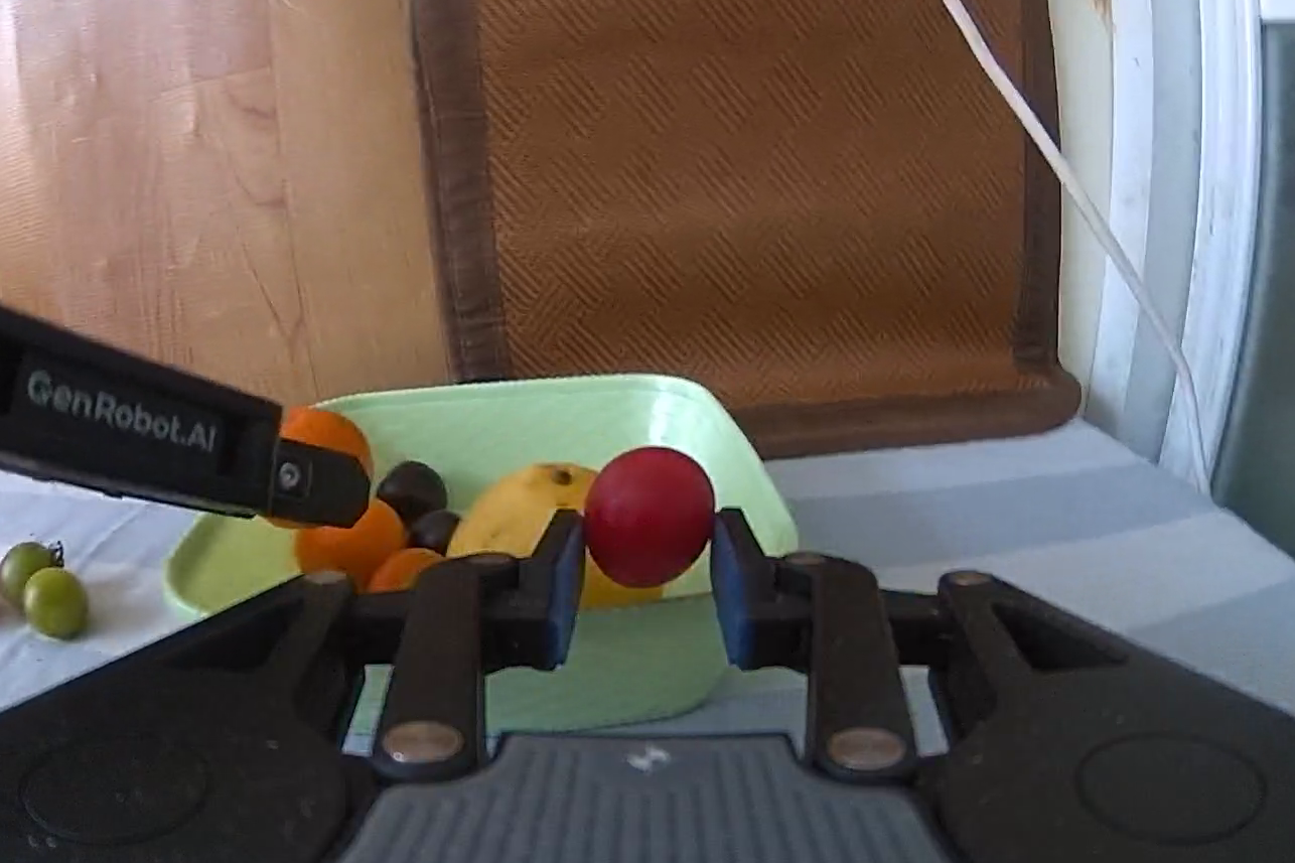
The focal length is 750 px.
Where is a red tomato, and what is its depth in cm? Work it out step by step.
Position in the image: (652, 505)
Endpoints: (649, 447), (649, 586)
Size in pixels = 586 - 447 = 139 px
Real size ≈ 2.6 cm
Depth = focal length × real size / size in pixels = 750 × 2.6 / 139 = 14.0 cm
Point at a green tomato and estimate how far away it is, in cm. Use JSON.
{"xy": [53, 595], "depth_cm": 20.1}
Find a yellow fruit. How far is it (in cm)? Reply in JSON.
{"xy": [518, 510], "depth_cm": 19.7}
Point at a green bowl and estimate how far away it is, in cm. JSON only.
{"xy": [652, 660], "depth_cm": 17.1}
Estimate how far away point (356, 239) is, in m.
0.418
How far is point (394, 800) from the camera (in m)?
0.048
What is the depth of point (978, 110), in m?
0.403
